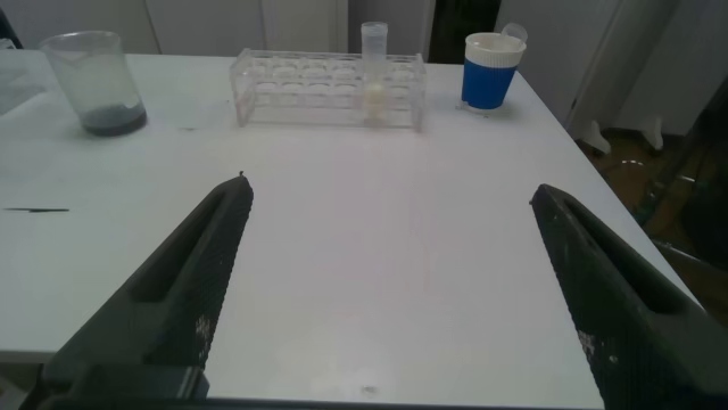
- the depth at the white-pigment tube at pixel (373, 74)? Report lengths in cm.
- 46 centimeters
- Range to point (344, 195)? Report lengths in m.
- 0.38 meters
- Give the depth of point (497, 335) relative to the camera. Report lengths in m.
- 0.27 meters
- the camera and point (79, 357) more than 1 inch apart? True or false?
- true
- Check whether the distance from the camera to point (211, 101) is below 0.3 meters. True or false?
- false
